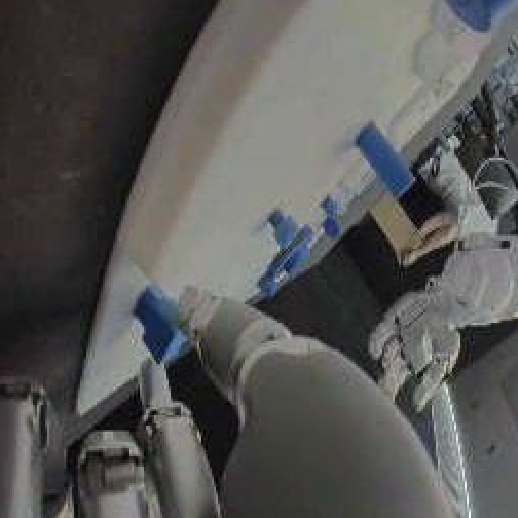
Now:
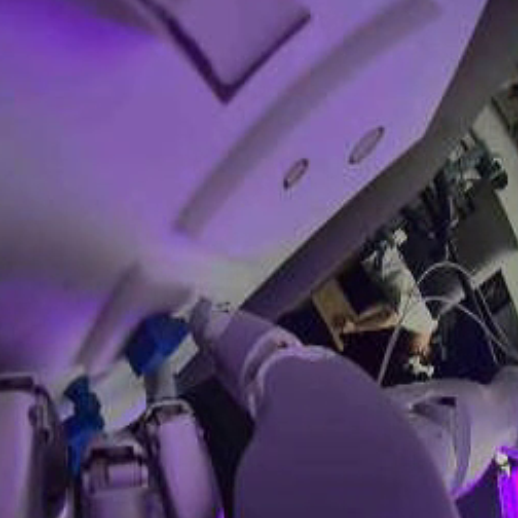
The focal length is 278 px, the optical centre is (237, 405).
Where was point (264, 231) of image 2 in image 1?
[406, 130]
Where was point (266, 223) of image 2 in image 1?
[408, 126]
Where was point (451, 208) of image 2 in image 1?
[497, 114]
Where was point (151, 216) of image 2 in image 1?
[388, 118]
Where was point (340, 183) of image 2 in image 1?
[434, 107]
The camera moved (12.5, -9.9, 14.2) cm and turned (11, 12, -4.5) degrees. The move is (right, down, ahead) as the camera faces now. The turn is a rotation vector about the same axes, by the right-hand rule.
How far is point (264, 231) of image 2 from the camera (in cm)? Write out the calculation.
Match in image 1: (406, 130)
Lens distortion: too large to triangulate
Depth by eye ≈ 12.6 cm
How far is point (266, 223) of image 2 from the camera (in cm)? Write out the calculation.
Match in image 1: (408, 126)
Lens distortion: too large to triangulate
Depth by eye ≈ 11.9 cm
